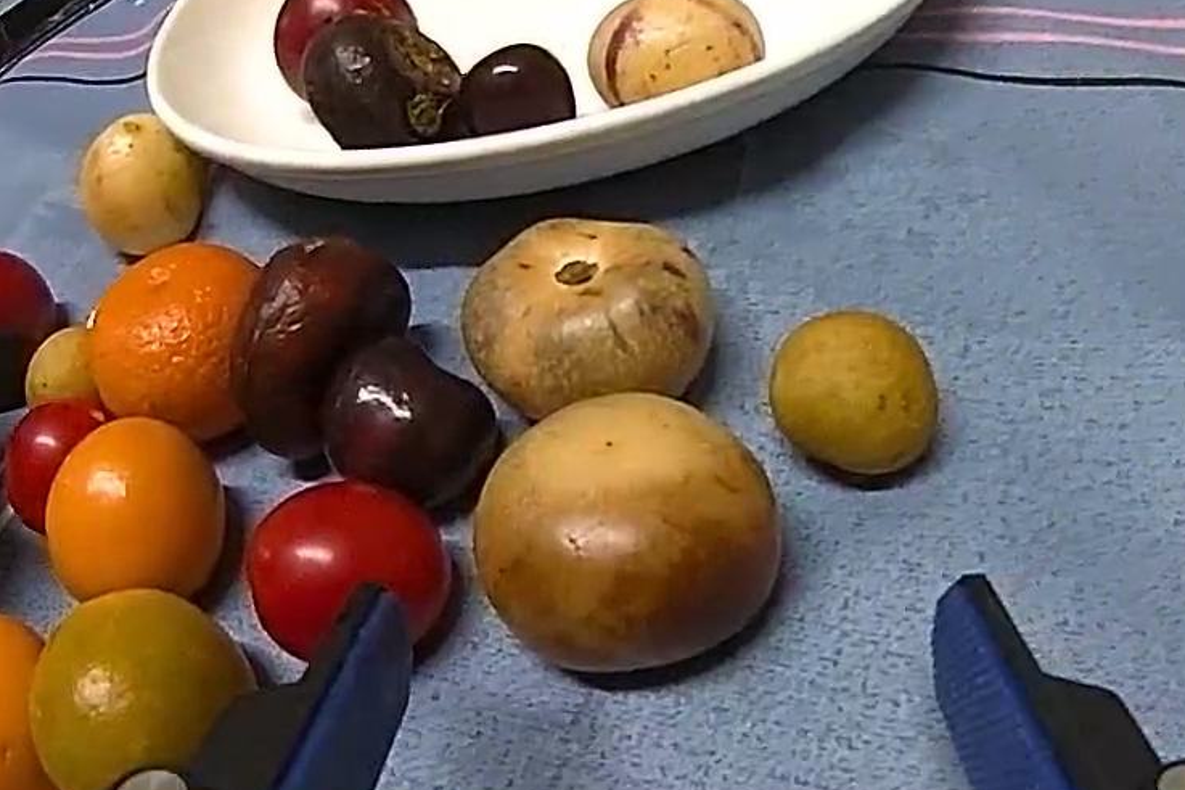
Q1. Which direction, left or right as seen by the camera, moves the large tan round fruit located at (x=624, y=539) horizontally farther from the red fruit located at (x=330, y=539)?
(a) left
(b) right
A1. b

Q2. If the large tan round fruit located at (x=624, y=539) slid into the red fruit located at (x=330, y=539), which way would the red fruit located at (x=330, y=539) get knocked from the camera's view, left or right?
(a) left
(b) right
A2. a

